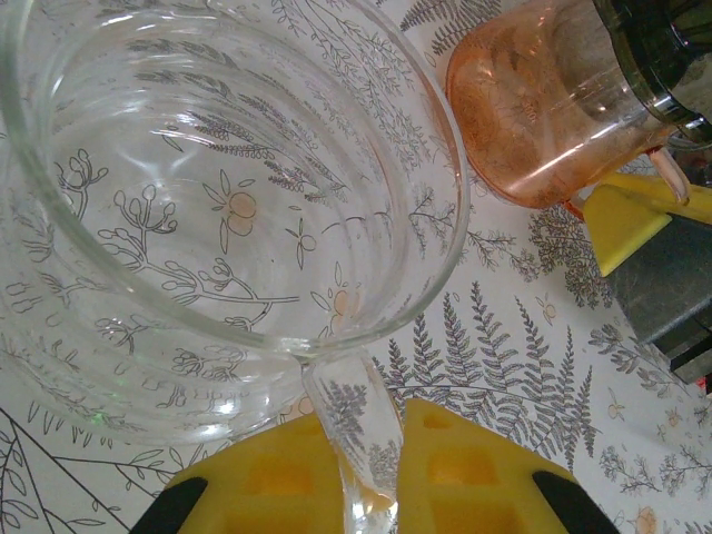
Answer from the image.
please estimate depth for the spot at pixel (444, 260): 8.1 inches
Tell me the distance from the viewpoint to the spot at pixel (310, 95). 7.5 inches
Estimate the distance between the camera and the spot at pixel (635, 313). 7.3 inches
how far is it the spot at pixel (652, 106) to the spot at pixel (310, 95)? 5.2 inches
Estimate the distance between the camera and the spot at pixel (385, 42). 8.5 inches
